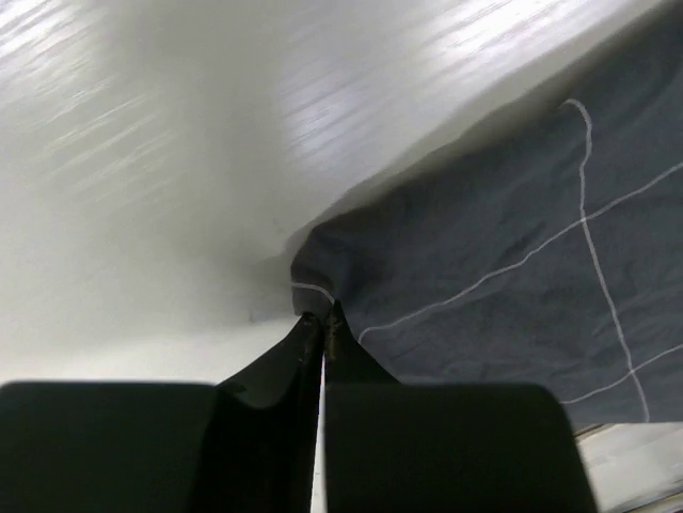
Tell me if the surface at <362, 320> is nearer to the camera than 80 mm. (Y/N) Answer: N
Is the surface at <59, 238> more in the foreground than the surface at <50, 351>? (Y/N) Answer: Y
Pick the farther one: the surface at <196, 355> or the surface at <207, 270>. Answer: surface at <196, 355>
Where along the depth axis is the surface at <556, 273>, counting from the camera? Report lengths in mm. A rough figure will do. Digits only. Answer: 143
